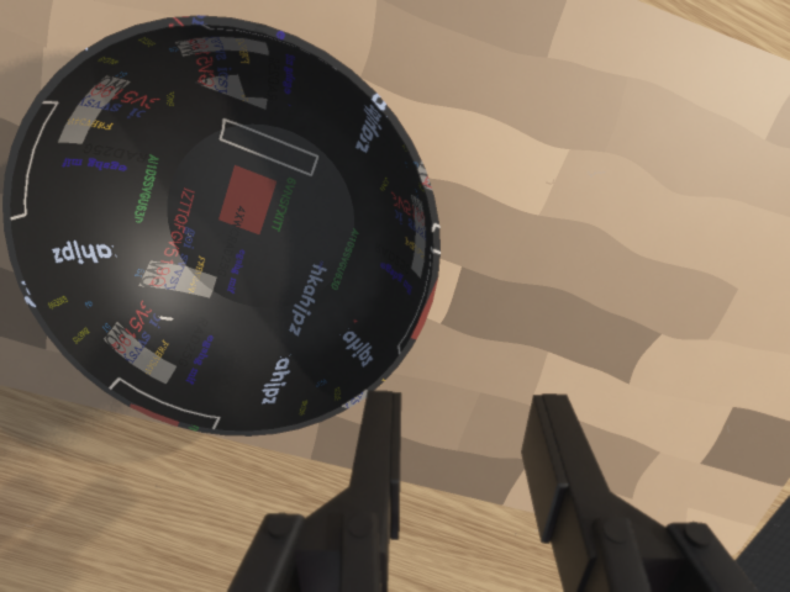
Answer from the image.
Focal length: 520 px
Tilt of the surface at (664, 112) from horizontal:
0°
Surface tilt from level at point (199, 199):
0°
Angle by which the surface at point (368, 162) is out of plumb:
44°
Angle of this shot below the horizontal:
70°
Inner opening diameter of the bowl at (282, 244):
14.7 centimetres
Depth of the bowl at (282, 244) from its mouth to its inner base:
5.9 centimetres
